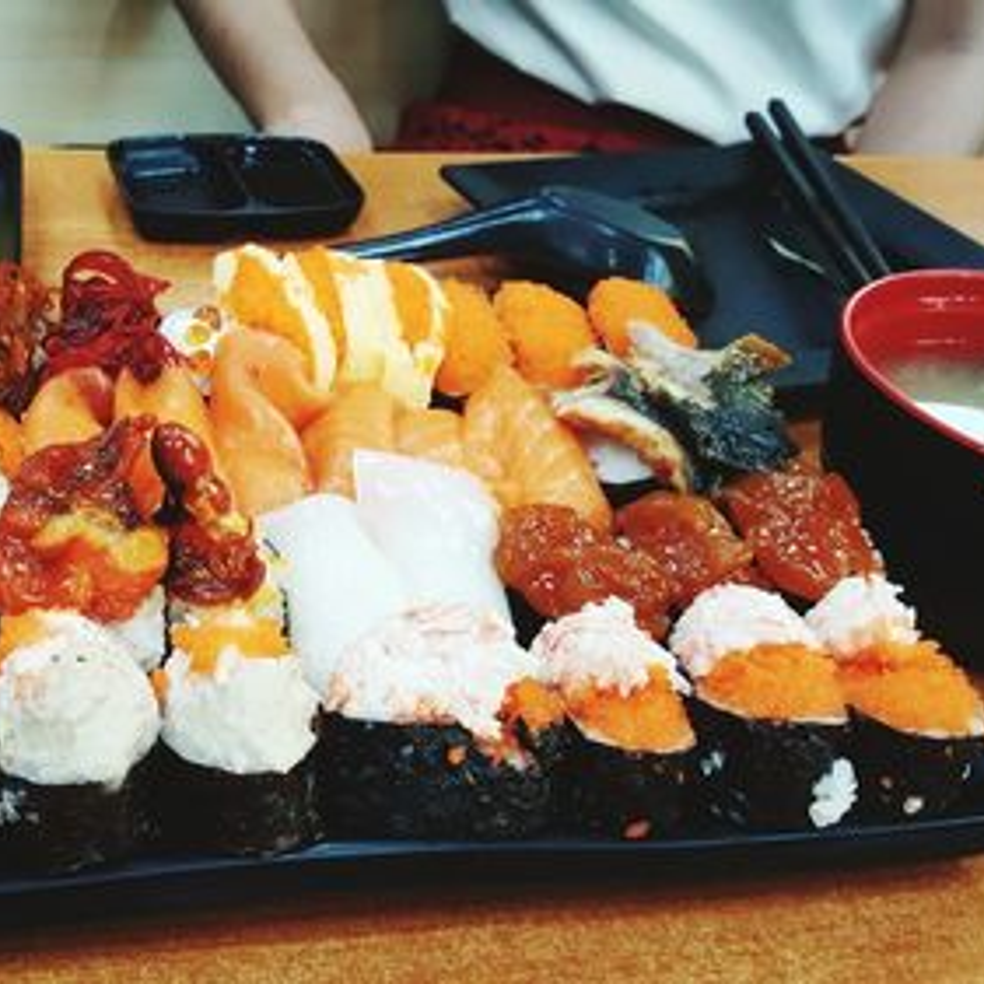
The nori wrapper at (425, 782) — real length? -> About 5.0cm.
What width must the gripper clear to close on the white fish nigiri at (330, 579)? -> About 2.7cm.
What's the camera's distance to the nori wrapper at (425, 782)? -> About 40.6cm.
